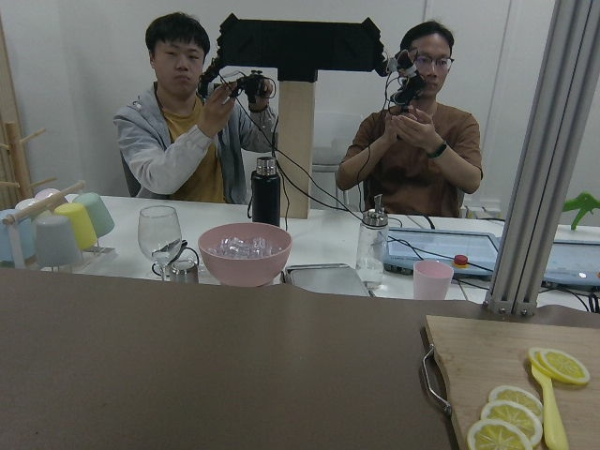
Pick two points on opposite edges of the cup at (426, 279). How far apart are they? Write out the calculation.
True span ≈ 6.6 cm
Endpoints: (413, 279), (450, 279)
Apparent span = 450 − 413 = 37 px
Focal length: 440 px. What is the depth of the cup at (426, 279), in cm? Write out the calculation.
Depth = focal length × true span ÷ apparent span = 440 × 6.6 ÷ 37 = 78.5 cm
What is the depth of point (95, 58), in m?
2.391
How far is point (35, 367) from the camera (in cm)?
52.2
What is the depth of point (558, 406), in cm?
46.7
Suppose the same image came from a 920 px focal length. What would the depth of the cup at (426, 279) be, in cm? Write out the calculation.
Depth = focal length × true span ÷ apparent span = 920 × 6.6 ÷ 37 = 164.1 cm
